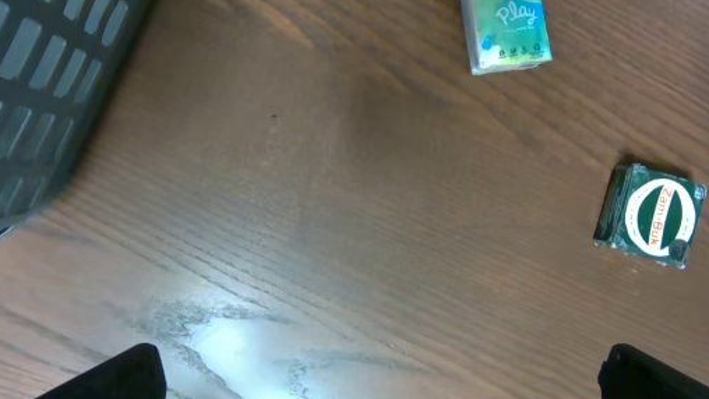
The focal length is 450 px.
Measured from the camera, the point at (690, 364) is 34.0 centimeters away.
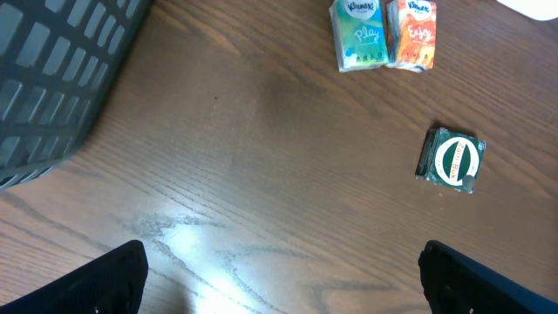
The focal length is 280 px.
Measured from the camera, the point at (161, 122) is 30.9 centimeters away.
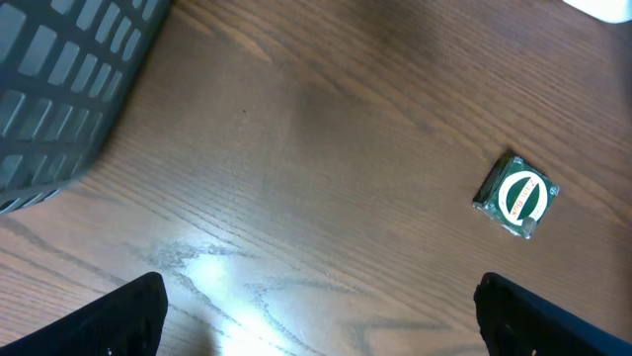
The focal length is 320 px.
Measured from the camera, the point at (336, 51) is 32.3 centimeters away.
